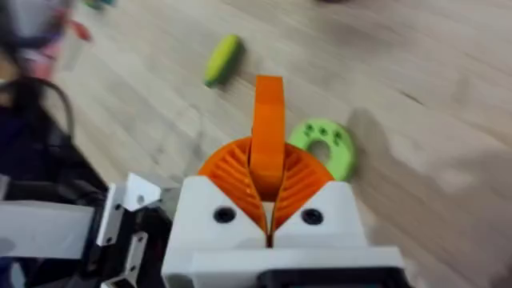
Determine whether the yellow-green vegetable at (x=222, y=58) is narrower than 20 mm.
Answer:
No.
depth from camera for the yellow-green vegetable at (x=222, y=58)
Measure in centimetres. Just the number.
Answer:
46.1
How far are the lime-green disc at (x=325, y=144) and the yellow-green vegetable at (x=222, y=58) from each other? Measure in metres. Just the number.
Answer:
0.210
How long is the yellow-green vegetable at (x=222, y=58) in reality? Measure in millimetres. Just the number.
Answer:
88
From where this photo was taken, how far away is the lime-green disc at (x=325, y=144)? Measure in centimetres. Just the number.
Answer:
39.3
